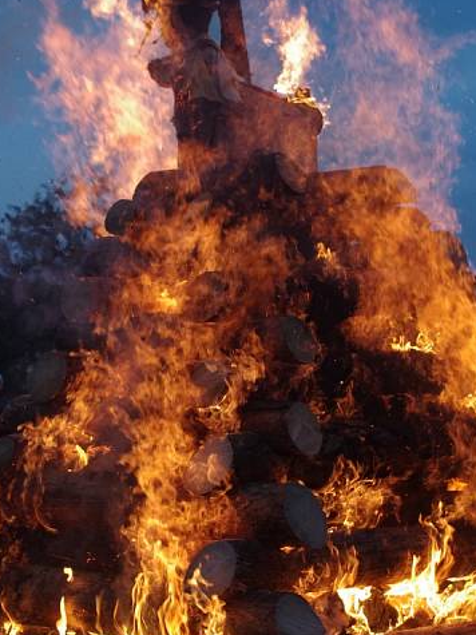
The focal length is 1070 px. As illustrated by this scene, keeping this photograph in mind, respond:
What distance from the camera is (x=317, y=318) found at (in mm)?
8702

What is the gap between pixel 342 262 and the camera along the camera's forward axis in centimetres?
922

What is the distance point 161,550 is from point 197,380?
4.10 ft

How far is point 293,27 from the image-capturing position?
10.7 m

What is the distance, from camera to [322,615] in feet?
22.9

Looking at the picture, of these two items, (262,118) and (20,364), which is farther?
(20,364)

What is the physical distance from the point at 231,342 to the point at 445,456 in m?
1.94

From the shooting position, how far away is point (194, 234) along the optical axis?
338 inches

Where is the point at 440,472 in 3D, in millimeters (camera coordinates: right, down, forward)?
(1577, 1208, 8282)

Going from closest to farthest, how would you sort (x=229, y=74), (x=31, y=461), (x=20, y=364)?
(x=31, y=461)
(x=229, y=74)
(x=20, y=364)

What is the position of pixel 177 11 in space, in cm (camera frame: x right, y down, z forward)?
(-55, -274, 971)

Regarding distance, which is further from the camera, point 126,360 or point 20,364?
point 20,364

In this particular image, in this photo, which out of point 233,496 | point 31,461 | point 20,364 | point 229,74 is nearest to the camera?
point 233,496

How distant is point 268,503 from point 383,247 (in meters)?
3.58

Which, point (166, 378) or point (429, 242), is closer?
point (166, 378)

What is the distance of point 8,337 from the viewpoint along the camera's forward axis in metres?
24.3

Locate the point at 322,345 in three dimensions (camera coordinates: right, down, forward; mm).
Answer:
(684, 227, 8613)

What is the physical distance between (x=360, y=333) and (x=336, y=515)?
5.71 feet

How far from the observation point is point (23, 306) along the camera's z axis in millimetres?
24886

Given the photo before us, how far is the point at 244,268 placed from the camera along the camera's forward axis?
26.9 feet

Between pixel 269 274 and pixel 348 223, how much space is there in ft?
4.83

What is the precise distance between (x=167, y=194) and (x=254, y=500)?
11.6 ft

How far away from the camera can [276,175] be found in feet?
28.6
